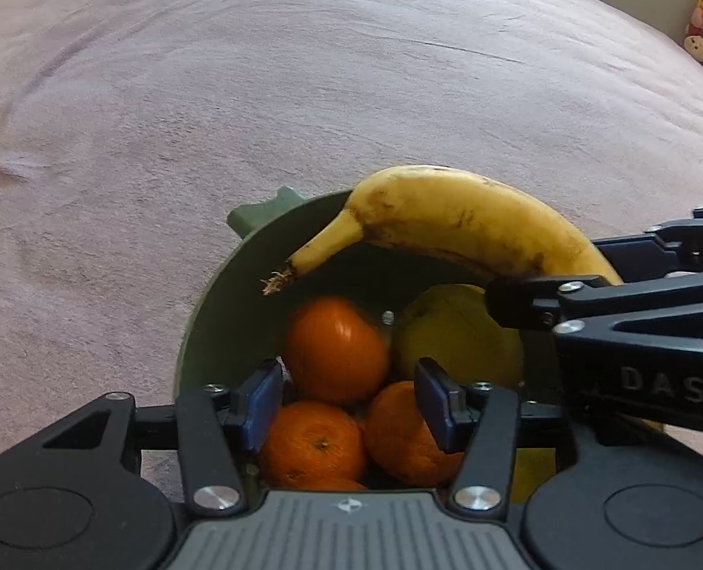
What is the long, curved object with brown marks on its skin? It is a banana.
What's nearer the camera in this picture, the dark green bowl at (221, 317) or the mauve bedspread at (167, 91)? dark green bowl
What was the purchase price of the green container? The photo cannot show its price.
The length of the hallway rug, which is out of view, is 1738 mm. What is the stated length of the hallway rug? The stated length of the hallway rug is 1738 mm.
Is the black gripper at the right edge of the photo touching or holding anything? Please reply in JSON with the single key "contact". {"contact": "banana"}
